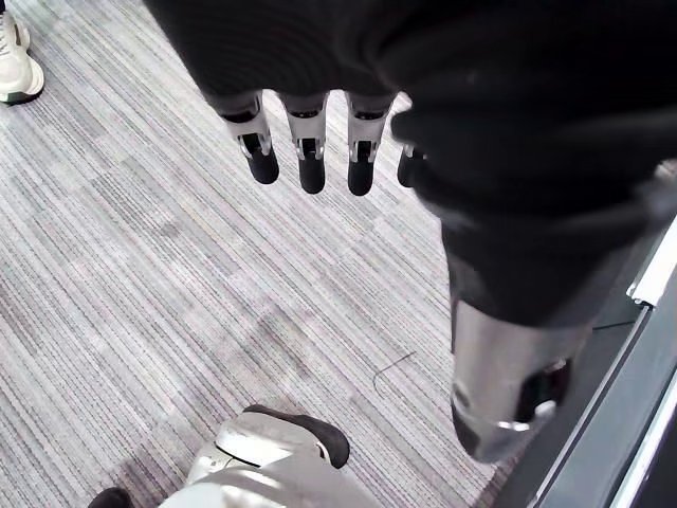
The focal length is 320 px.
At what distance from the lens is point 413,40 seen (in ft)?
0.176

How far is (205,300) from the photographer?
22.86 inches

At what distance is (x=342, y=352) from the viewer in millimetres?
581

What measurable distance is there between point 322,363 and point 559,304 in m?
0.539

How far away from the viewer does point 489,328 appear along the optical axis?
0.077 metres

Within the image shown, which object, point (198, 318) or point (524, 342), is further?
point (198, 318)

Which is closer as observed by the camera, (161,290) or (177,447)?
(177,447)

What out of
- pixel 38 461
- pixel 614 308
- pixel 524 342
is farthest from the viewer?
pixel 614 308

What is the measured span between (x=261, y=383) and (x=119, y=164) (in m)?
0.525

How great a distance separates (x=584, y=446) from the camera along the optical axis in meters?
0.449

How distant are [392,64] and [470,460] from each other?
640 mm

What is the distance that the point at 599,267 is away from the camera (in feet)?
0.200

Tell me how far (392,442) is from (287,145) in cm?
63.2

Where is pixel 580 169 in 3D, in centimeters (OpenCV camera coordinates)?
(3.8, -1.5, 5.2)

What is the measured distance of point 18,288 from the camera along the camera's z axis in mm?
543

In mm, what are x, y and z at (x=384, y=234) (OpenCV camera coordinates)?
(78, -60, 681)

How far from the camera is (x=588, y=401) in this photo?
0.478 m

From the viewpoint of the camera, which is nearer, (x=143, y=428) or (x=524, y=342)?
(x=524, y=342)

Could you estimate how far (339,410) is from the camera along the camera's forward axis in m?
0.545

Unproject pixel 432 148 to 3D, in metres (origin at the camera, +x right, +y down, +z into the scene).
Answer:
(0.017, -0.023, 0.064)

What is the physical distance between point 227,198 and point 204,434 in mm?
431

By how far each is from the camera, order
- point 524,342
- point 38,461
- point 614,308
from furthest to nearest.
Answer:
point 614,308
point 38,461
point 524,342

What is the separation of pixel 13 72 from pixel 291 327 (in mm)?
798
